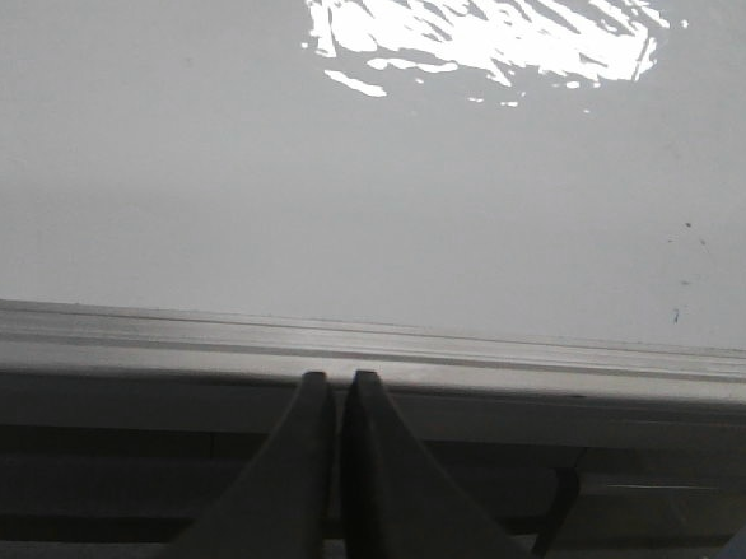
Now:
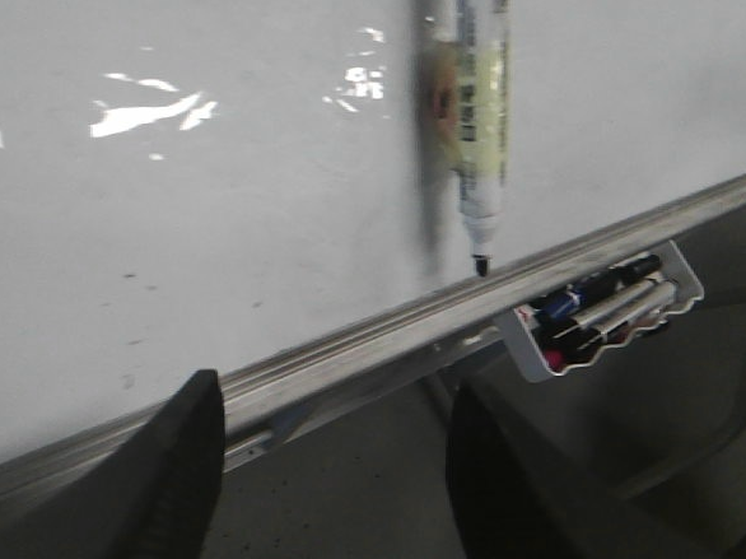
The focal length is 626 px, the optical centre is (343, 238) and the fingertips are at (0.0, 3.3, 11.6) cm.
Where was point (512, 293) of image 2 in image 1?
out of view
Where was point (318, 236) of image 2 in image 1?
out of view
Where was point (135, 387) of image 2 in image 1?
[681, 323]
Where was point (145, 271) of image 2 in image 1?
[701, 226]
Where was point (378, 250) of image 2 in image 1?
out of view
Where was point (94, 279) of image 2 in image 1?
[666, 217]
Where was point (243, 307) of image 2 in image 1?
out of view
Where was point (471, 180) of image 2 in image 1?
out of view
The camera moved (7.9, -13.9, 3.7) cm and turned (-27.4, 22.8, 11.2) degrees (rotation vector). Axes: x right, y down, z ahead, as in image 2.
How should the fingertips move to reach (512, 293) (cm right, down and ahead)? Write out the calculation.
Match in image 1: out of view, so can't triangulate
Depth by eye ≈ 26.9 cm
Right of the camera = (x - centre x) · depth / focal length = (512 - 343) · 26.9 / 626 = 7.3 cm
Down from the camera = (y - centre y) · depth / focal length = (293 - 238) · 26.9 / 626 = 2.4 cm
From the fingertips = (right, down, depth) - fingertips = (7.3, 2.4, 26.9) - (0.0, 3.3, 11.6) = (7.3, -0.9, 15.3) cm
Between the fingers? no
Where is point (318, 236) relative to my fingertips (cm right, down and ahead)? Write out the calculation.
Match in image 1: out of view, so can't triangulate
Depth by eye ≈ 21.3 cm
Right of the camera = (x - centre x) · depth / focal length = (318 - 343) · 21.3 / 626 = -0.9 cm
Down from the camera = (y - centre y) · depth / focal length = (236 - 238) · 21.3 / 626 = -0.1 cm
From the fingertips = (right, down, depth) - fingertips = (-0.9, -0.1, 21.3) - (0.0, 3.3, 11.6) = (-0.9, -3.4, 9.7) cm
Between the fingers? no
